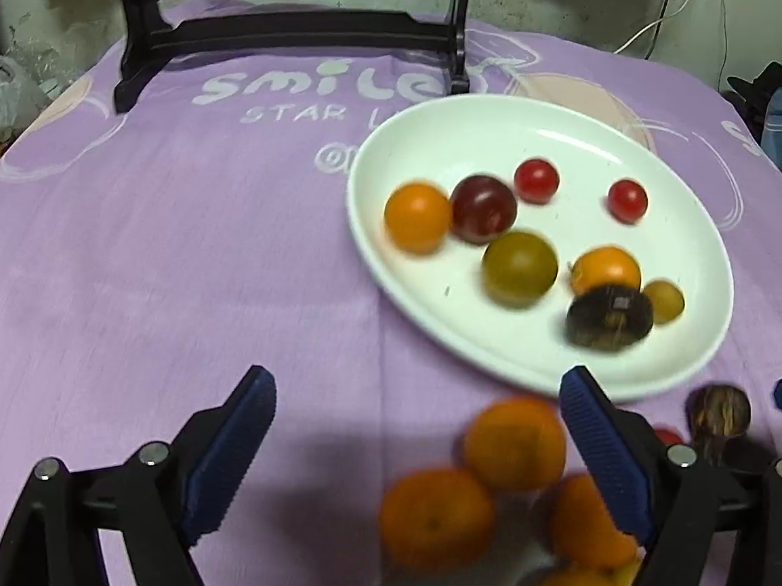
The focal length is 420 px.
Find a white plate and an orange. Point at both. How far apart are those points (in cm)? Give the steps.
White plate: at (551, 125), depth ≈ 31.9 cm
Orange: at (417, 217), depth ≈ 21.4 cm
Offset in the image plane ≈ 14.2 cm
Depth offset = 31.9 - 21.4 = 10.5 cm
Straight-line distance = sqrt(offset in the image plane^2 + depth offset^2) = sqrt(14.2^2 + 10.5^2) = 17.7 cm
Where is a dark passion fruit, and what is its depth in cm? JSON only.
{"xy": [608, 318], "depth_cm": 18.1}
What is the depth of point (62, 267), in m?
0.20
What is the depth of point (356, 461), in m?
0.16
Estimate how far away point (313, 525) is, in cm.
14.1
